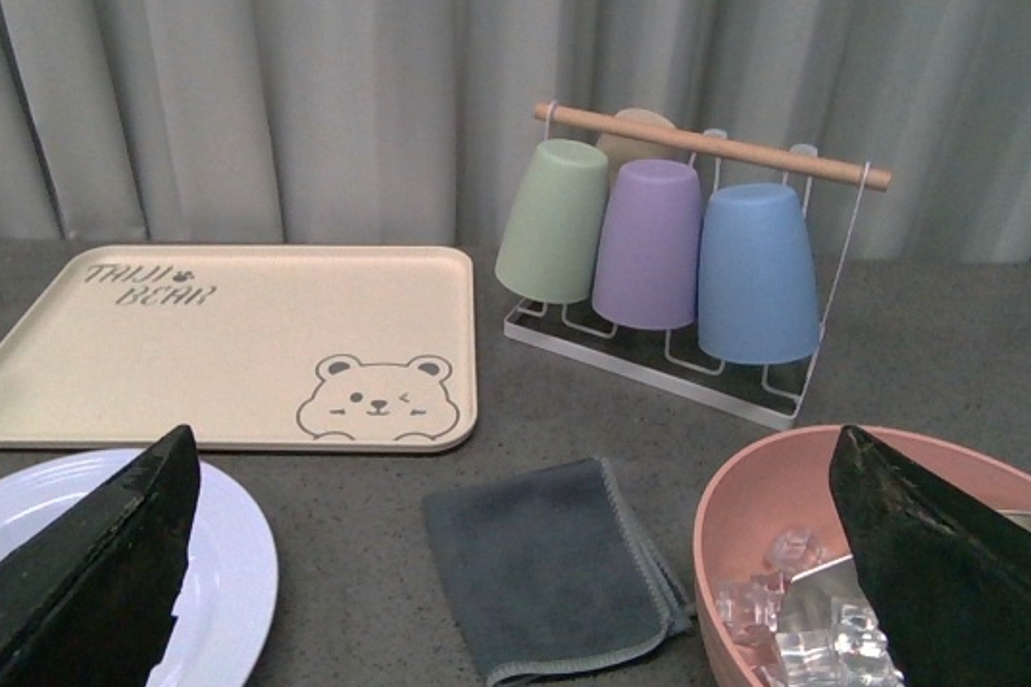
**Can you confirm whether the grey cloth near (560, 589) is narrower than 20 cm? (Y/N)**
Y.

**quick one: in the image, would the grey cloth near (560, 589) go down or up to get to the cup rack near (668, 360)?**
Up.

